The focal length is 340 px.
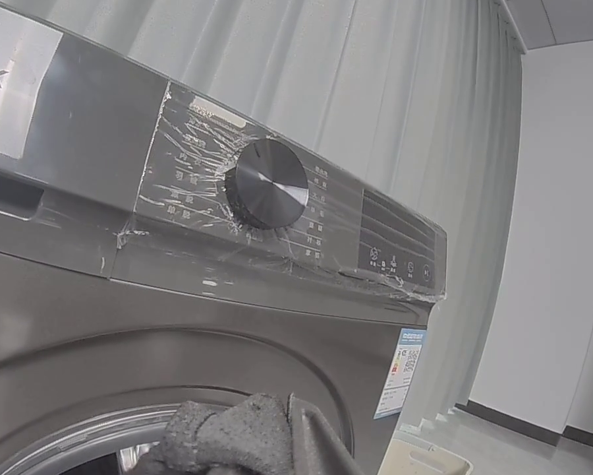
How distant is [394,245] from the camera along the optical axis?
0.337 metres

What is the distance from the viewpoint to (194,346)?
224 mm

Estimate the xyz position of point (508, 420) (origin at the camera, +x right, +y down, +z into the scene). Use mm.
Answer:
(1444, 1243, 1959)

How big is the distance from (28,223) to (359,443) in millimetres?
385

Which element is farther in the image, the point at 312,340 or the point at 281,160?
the point at 312,340

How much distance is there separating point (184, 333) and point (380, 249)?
0.191 meters

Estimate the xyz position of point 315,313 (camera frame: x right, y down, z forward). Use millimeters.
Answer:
(16, 62, 278)

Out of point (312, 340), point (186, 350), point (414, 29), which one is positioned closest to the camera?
point (186, 350)

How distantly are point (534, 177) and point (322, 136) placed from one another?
2065mm

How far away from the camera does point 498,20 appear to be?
2069mm

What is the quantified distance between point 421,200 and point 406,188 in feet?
0.433

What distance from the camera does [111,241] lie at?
17.1cm

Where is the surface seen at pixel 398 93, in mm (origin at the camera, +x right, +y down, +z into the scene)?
(397, -547, 1221)

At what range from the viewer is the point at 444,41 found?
145.1 centimetres

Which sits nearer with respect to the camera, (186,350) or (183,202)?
(183,202)

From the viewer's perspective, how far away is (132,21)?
0.613m

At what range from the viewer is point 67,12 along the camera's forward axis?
1.688 feet

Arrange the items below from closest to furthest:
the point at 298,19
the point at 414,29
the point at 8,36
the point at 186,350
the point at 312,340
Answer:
the point at 8,36
the point at 186,350
the point at 312,340
the point at 298,19
the point at 414,29

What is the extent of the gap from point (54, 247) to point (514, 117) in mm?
2892

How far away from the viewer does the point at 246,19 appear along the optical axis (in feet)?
2.583

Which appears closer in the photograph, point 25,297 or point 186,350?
point 25,297

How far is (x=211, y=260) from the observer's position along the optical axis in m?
0.212

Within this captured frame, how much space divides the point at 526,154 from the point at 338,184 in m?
2.680
